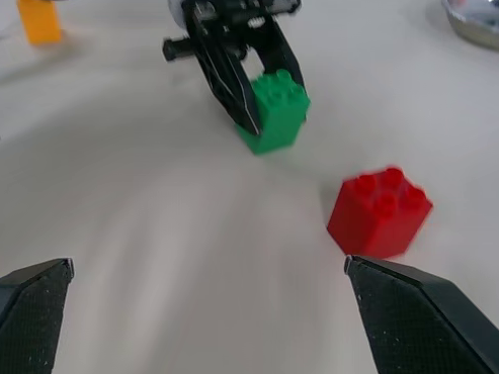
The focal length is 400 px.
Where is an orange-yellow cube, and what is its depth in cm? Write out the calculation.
Position in the image: (39, 18)
Edges: (23, 24), (57, 14)
Span in pixels = sqrt((57 - 23)^2 + (24 - 14)^2) = 35 px
True span: about 3.2 cm
Depth = focal length * true span / span in pixels = 400 * 3.2 / 35 = 36.6 cm
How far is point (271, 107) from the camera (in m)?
0.24
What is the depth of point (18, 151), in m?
0.28
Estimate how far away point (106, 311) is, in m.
0.19
